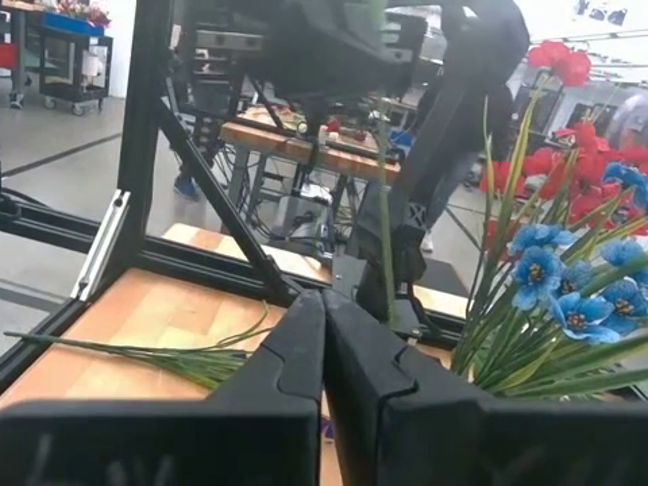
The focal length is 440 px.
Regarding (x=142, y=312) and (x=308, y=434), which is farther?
(x=142, y=312)

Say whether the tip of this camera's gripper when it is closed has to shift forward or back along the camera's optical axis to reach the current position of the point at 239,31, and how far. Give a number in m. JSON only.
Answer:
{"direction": "forward", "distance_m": 0.156}

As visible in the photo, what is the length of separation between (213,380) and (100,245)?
233 mm

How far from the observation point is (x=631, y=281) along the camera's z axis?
0.25 metres

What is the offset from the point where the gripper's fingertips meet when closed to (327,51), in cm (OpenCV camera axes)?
(0.2, -14.2, 17.5)

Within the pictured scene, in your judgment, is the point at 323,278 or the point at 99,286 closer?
the point at 99,286

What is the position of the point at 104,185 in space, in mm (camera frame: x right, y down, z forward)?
(-1459, -381, 2773)

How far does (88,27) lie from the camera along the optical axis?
365.6cm

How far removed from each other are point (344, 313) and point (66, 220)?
65.2cm

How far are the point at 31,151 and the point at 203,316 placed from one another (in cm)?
319.9

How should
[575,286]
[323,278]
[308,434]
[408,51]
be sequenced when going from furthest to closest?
[323,278], [408,51], [575,286], [308,434]

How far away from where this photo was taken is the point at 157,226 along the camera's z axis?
866 millimetres

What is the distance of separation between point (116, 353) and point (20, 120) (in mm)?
4075

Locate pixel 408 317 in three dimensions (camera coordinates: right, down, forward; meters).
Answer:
(0.114, 0.103, 0.619)

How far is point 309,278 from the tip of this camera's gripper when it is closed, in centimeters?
54.3

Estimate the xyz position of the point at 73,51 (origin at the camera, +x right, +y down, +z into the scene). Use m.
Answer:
(-2.256, -1.723, 3.705)

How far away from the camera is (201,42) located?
0.26 meters

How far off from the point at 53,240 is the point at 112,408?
2.159ft

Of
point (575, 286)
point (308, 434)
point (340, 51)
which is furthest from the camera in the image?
point (340, 51)

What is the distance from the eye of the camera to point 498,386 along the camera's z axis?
0.33 metres

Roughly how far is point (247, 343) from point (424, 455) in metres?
0.47

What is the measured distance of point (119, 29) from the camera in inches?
156.69

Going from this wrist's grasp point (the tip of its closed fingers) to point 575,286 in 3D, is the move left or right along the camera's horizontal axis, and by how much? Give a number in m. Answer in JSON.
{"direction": "right", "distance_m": 0.139}

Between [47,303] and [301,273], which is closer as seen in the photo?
[301,273]

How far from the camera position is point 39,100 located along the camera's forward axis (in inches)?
151.59

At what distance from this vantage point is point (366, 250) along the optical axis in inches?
24.26

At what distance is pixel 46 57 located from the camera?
3.67m
